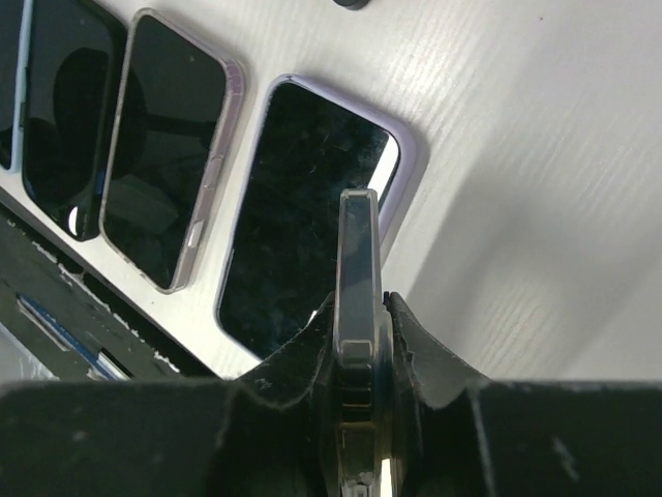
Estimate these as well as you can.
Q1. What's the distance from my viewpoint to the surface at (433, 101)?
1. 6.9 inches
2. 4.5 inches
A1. 1

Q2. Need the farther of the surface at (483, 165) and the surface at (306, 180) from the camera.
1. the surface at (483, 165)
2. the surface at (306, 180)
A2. 2

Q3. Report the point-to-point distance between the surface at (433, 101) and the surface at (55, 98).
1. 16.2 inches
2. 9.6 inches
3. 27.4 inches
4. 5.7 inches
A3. 2

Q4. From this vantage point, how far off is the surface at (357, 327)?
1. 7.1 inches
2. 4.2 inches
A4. 2

